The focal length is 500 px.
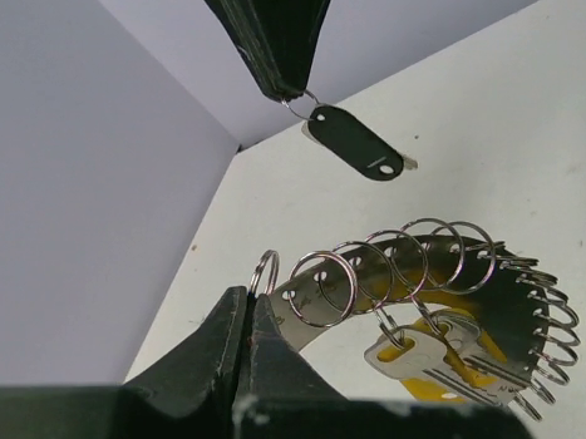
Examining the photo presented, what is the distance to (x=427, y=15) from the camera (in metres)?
0.790

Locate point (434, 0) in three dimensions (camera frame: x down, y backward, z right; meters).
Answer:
(-0.328, -0.770, 0.212)

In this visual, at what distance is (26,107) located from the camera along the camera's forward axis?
2.489 ft

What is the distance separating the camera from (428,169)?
601 millimetres

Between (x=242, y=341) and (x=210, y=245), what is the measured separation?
77.2cm

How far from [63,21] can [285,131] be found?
0.438m

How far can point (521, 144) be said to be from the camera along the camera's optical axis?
529mm

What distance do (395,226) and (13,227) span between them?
21.28 inches

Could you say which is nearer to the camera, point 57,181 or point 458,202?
point 458,202

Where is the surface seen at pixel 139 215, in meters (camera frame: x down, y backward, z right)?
(-0.008, -0.868, -0.274)

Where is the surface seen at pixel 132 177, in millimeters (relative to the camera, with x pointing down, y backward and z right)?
(-75, -877, -290)

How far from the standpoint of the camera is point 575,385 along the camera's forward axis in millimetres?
342

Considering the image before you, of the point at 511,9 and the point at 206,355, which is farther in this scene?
the point at 511,9

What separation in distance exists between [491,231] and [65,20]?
0.786 metres

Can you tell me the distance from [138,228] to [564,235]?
662mm

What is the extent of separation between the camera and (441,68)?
735mm

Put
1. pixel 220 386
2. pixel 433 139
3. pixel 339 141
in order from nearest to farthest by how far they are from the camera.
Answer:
pixel 220 386 < pixel 339 141 < pixel 433 139

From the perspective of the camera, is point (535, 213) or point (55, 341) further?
point (55, 341)

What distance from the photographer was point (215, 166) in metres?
1.040

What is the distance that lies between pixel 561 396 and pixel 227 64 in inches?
32.05

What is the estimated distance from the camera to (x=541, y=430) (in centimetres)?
33.6

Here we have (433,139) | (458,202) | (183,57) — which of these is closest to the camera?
(458,202)

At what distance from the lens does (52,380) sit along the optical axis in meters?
0.683
